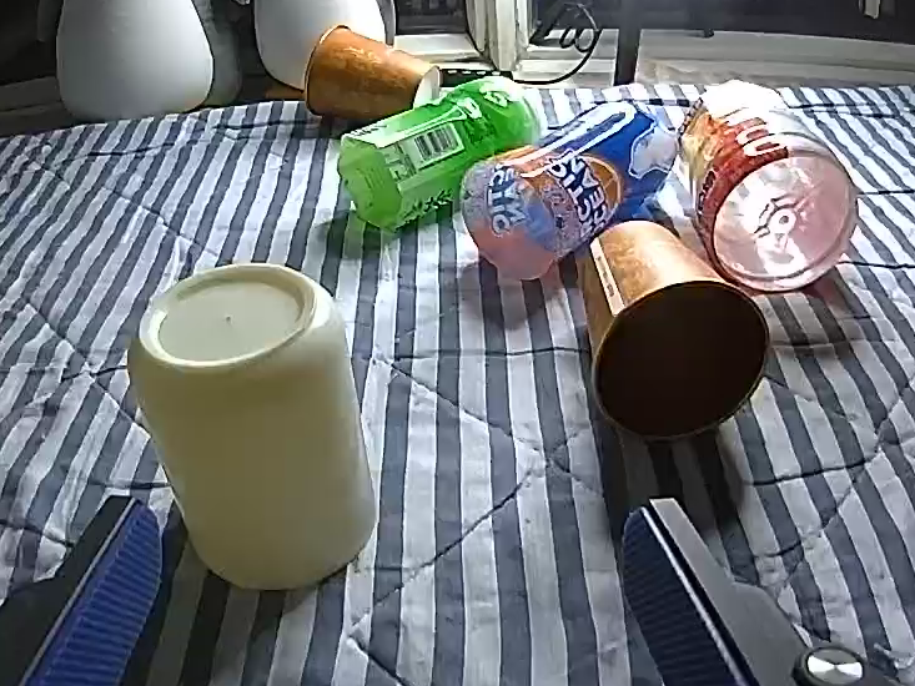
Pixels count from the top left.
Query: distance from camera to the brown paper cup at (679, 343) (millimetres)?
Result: Roughly 317 mm.
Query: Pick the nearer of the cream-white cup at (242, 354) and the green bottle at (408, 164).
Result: The cream-white cup.
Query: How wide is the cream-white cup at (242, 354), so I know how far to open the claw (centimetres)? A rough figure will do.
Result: Roughly 7 cm.
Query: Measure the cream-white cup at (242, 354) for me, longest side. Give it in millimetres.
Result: Roughly 116 mm.
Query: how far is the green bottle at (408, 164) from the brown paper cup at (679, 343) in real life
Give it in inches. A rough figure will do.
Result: Roughly 8 in.
